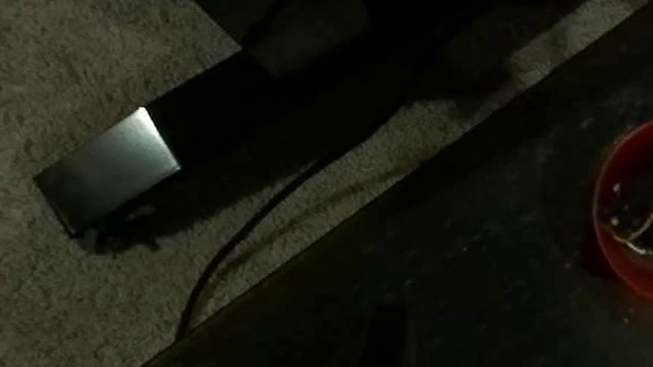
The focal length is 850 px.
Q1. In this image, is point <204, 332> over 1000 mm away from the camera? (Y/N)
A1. N

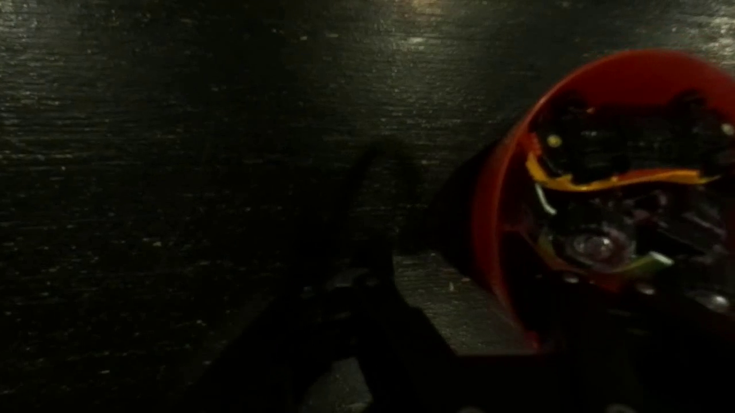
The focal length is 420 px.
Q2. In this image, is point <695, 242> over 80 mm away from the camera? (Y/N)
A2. Y

